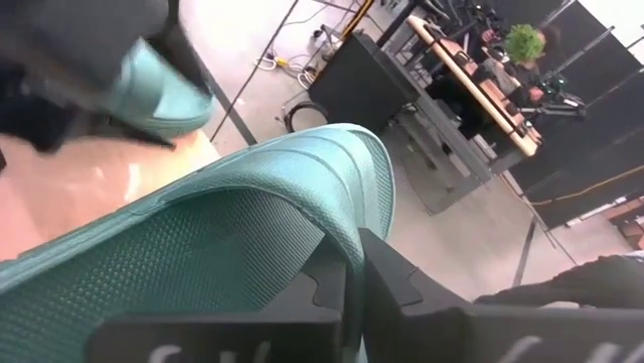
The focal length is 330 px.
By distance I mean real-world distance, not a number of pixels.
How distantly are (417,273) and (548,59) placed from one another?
14.918 ft

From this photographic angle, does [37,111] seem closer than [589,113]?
Yes

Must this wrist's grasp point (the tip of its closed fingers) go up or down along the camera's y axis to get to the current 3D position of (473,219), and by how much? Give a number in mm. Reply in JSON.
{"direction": "down", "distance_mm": 321}

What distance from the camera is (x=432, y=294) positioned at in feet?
0.207

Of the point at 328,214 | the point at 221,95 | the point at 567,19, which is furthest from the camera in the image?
the point at 567,19

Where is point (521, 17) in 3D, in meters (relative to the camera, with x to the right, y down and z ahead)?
(2.227, -1.804, 3.539)

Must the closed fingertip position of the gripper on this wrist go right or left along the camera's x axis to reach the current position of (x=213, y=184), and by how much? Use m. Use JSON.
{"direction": "left", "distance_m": 0.040}

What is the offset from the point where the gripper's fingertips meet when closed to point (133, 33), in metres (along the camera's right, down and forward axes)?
(-0.077, -0.071, 0.005)

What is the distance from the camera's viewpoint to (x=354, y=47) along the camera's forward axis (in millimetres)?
2099

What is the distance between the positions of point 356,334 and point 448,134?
2512 millimetres

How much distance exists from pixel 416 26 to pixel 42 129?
2.456 meters

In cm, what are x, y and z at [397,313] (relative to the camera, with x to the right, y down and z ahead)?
(1.5, 2.5, 6.1)

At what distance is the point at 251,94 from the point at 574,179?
152.85 inches

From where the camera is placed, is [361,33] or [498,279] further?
[498,279]

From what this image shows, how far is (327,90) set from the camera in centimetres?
228.5

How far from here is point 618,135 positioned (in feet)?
11.342

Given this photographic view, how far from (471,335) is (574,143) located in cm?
467.0

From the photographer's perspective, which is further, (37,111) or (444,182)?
(444,182)

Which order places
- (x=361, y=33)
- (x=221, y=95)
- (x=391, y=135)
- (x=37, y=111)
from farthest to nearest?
(x=391, y=135)
(x=361, y=33)
(x=221, y=95)
(x=37, y=111)

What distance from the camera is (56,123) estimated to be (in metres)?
0.149

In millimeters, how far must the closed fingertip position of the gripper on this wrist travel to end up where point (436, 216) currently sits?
2665

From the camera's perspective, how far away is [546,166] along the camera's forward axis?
3.891 metres

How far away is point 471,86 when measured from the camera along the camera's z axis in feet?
6.987

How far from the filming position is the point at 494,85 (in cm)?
236.5

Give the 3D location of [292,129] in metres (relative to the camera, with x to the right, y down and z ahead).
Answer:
(-0.170, -0.329, 2.051)

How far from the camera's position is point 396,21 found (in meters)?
2.662

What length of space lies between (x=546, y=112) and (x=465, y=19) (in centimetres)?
98.1
